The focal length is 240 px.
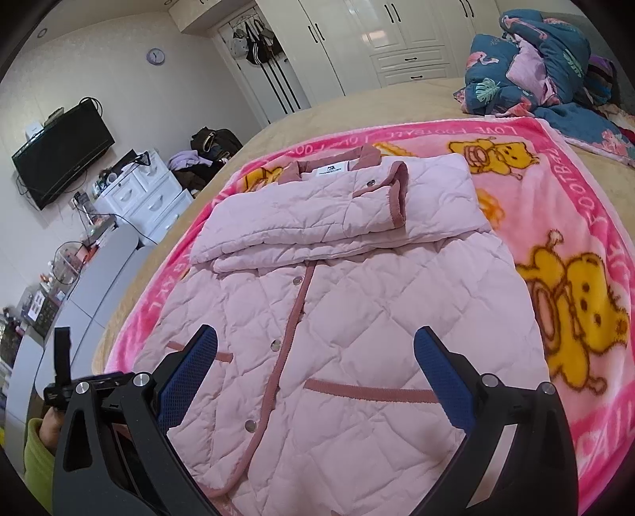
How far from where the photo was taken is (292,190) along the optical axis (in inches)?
16.02

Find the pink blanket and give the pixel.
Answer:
(572, 222)

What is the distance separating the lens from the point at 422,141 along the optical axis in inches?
20.37

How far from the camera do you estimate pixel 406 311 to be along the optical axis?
234 mm

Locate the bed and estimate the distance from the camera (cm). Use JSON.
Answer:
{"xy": [357, 106], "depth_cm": 106.3}

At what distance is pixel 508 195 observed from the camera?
0.991 ft

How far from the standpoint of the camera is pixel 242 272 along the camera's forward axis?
389mm

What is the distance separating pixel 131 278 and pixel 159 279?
893 millimetres

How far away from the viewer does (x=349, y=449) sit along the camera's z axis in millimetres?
156

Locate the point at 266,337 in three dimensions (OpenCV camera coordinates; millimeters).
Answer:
(-60, 92, 279)

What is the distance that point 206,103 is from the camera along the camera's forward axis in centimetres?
217.2

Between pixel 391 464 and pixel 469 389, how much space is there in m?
0.138

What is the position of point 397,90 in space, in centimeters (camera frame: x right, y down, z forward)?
(47.5, -99.6, 110.5)

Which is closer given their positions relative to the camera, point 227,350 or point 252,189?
point 227,350

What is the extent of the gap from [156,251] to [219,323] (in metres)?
0.634

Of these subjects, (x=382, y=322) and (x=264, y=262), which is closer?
(x=382, y=322)

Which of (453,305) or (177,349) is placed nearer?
(453,305)

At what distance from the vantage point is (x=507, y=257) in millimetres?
218

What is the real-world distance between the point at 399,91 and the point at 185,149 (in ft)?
6.496
